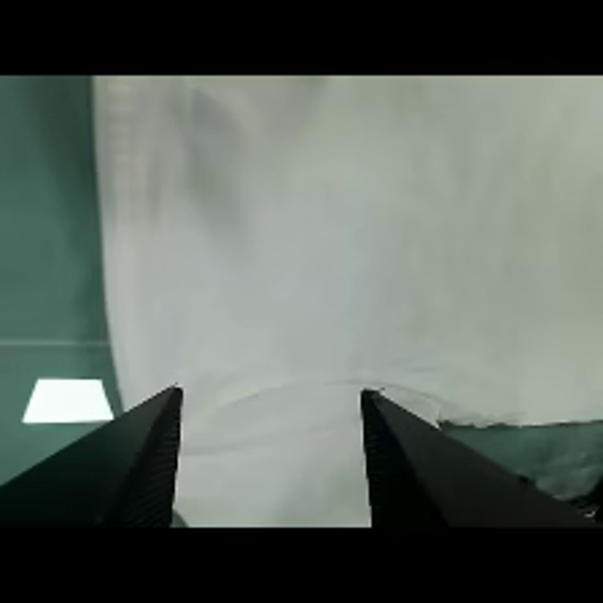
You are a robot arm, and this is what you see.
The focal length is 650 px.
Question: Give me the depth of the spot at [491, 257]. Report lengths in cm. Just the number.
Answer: 37.0

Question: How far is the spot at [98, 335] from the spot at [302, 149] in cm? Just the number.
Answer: 10.3

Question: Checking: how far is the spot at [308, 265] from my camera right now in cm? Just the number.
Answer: 27.6

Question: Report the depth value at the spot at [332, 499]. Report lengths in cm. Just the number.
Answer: 37.9

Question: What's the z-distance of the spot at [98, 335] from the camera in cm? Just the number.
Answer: 22.5

